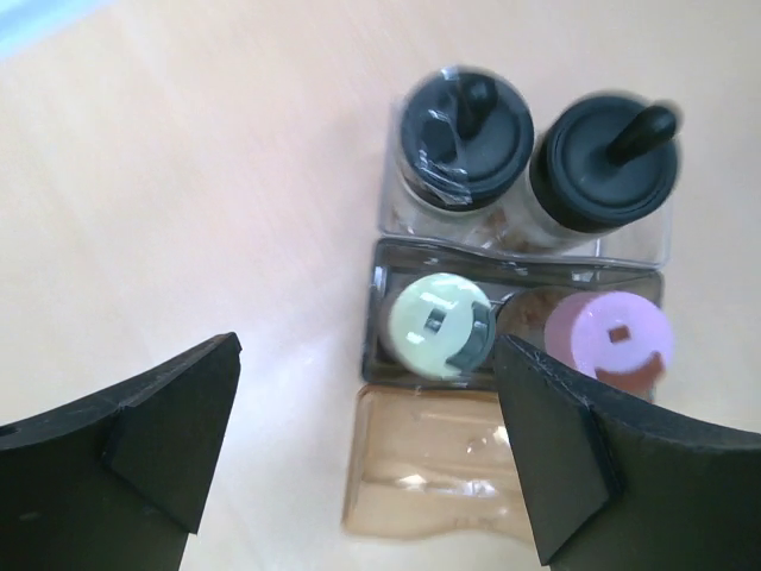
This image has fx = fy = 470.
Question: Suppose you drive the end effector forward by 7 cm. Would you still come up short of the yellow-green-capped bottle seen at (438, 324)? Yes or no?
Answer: No.

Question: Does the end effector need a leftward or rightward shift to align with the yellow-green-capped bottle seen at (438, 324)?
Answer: Right!

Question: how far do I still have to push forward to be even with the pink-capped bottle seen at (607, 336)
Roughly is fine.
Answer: Approximately 0.04 m.

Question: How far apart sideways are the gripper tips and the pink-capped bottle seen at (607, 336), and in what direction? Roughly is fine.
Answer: Looks like 0.11 m to the right.

